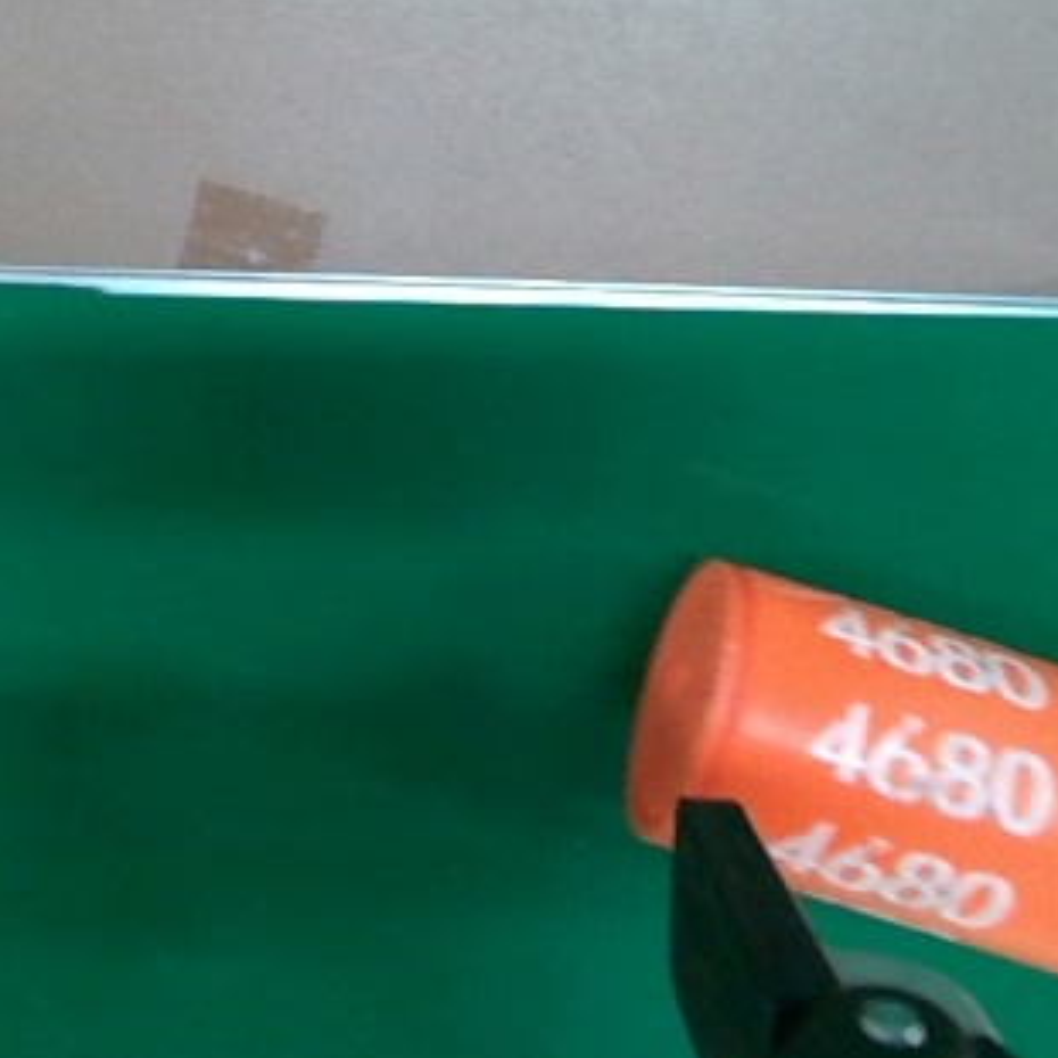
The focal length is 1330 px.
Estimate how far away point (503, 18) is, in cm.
28.4
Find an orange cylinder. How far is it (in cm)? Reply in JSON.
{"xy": [940, 779], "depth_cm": 18.7}
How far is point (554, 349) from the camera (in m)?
0.222
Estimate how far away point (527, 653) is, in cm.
22.8
